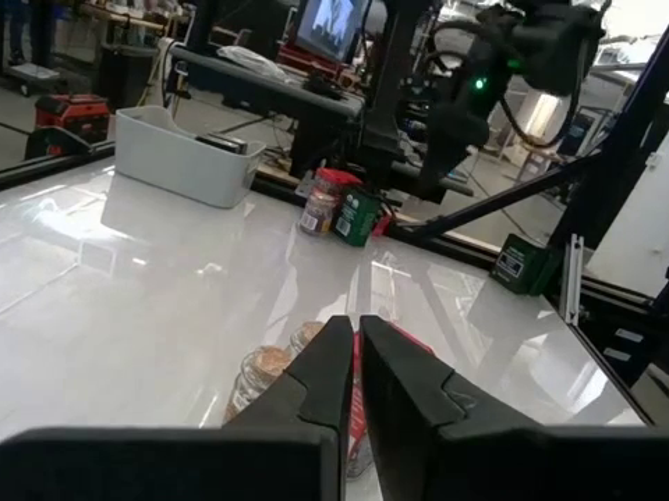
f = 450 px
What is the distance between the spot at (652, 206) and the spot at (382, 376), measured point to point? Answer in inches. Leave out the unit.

157.4

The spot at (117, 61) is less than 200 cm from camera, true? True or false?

False

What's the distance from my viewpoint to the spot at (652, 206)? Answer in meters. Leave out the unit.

3.340

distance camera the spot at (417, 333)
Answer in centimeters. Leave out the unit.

48.5

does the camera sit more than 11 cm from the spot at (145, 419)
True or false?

True

